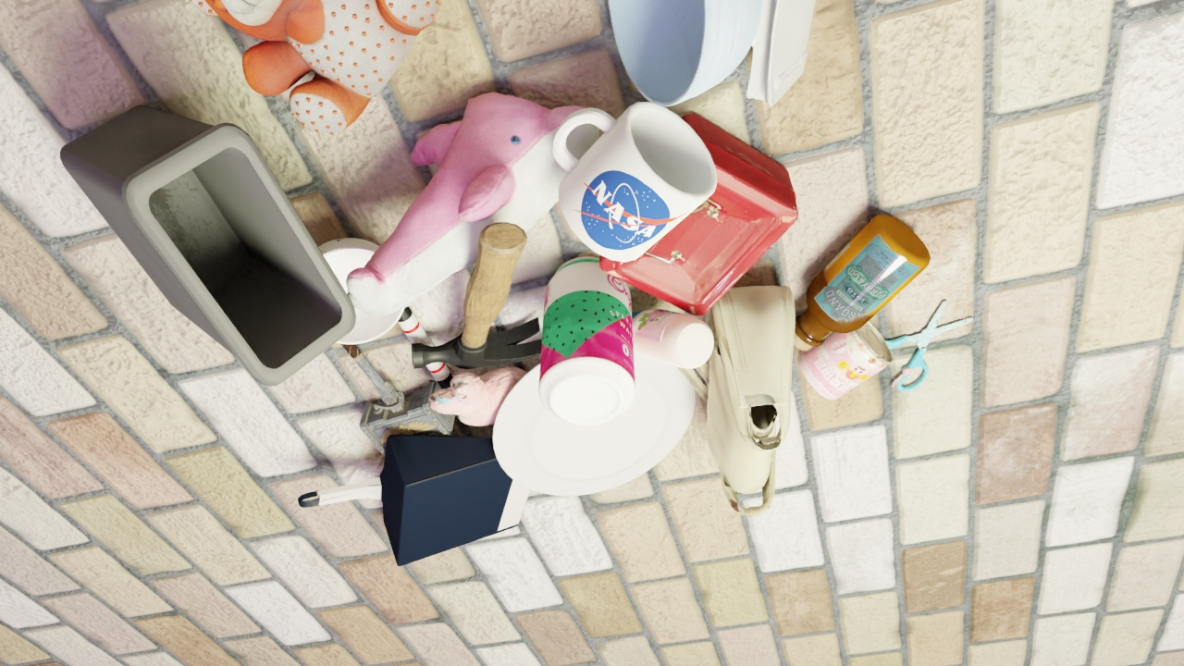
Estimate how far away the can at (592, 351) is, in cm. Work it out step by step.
Edge pixels: (587, 257), (587, 425)
Real size ~ 16.3 cm
Size in the image = 425 - 257 = 168 px
Focal length ~ 850 px
Depth = focal length * real size / size in the image = 850 * 16.3 / 168 = 82.5 cm
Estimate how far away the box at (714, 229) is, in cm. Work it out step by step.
Edge pixels: (751, 145), (664, 301)
Real size ~ 16.3 cm
Size in the image = sqrt((751 - 664)**2 + (301 - 145)**2) = 179 px
Depth = focal length * real size / size in the image = 850 * 16.3 / 179 = 77.4 cm
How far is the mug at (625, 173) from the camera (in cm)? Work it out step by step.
Edge pixels: (560, 182), (717, 182)
Real size ~ 12.4 cm
Size in the image = 717 - 560 = 157 px
Depth = focal length * real size / size in the image = 850 * 12.4 / 157 = 67.1 cm
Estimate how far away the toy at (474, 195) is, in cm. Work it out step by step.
Edge pixels: (346, 286), (583, 107)
Real size ~ 25.9 cm
Size in the image = sqrt((583 - 346)**2 + (286 - 107)**2) = 297 px
Depth = focal length * real size / size in the image = 850 * 25.9 / 297 = 74.1 cm
